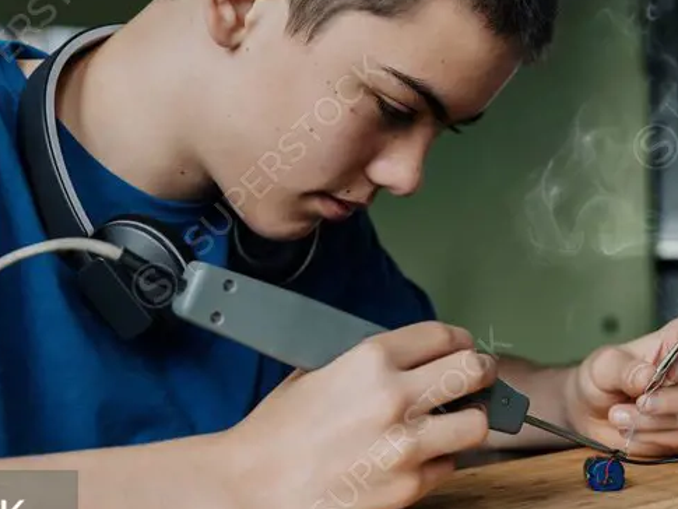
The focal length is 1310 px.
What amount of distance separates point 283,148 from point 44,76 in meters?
0.22

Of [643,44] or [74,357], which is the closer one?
[74,357]

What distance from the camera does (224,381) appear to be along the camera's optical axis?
1188 millimetres

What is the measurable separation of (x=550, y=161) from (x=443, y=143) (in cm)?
61

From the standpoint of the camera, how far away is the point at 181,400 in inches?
45.2

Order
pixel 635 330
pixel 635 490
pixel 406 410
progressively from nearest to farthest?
1. pixel 406 410
2. pixel 635 490
3. pixel 635 330

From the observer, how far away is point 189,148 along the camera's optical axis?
117cm

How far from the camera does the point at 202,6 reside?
1.12 metres

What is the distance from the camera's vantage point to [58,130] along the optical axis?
1.15 meters

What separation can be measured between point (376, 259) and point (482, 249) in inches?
180

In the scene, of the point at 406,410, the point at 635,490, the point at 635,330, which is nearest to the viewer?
the point at 406,410

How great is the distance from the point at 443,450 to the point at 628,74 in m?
5.69

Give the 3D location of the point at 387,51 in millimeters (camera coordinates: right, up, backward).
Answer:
(38, 159, -1014)

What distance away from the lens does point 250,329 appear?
904 millimetres

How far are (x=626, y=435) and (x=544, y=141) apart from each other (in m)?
5.00

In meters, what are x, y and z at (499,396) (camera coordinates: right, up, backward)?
(0.12, -0.10, -0.96)

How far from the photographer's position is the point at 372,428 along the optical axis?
34.0 inches

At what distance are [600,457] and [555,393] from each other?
225 mm

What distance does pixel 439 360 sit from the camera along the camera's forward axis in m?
0.91

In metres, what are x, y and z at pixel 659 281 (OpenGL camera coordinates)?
(1.57, -0.13, -6.35)

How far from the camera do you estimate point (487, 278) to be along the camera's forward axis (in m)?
6.05

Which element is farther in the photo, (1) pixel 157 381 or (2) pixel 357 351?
(1) pixel 157 381
